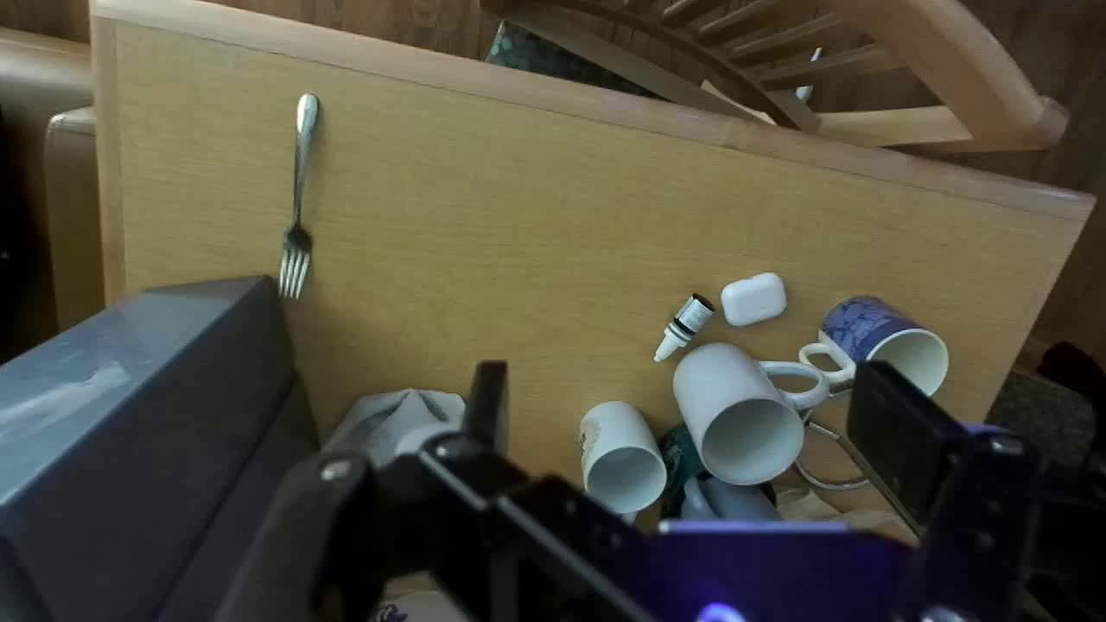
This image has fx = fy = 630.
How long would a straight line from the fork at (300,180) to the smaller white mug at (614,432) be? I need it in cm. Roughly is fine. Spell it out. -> Thirty-five centimetres
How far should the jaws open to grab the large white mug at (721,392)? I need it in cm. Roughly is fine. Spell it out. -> Eleven centimetres
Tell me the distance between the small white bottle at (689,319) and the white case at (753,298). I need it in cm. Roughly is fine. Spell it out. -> Six centimetres
